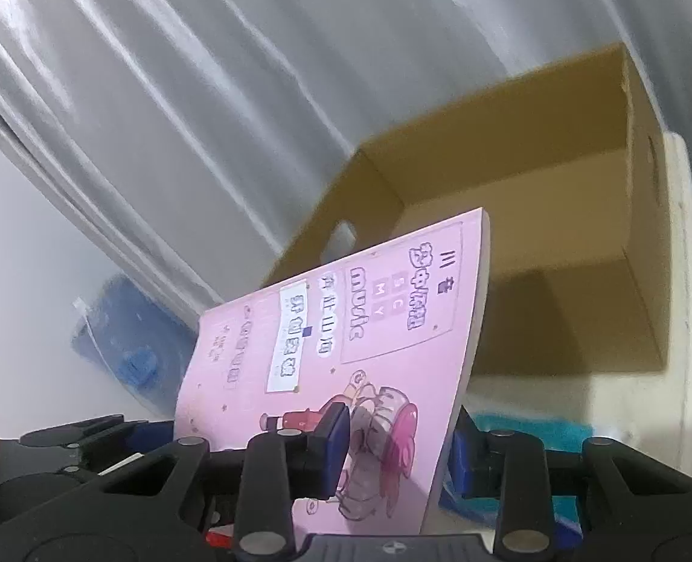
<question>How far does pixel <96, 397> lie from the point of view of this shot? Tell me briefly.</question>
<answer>From the lens, pixel <96, 397> is about 92.1 centimeters away.</answer>
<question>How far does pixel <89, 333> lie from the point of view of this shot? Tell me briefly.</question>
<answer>From the lens, pixel <89, 333> is about 88.9 centimeters away.</answer>
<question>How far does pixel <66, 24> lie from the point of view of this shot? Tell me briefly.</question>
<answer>From the lens, pixel <66, 24> is about 47.9 centimeters away.</answer>
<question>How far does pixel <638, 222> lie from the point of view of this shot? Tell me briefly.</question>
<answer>From the lens, pixel <638, 222> is about 20.2 centimeters away.</answer>
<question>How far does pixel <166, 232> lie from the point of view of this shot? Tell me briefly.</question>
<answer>From the lens, pixel <166, 232> is about 68.9 centimeters away.</answer>
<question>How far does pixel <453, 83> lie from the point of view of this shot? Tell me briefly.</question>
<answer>From the lens, pixel <453, 83> is about 46.0 centimeters away.</answer>
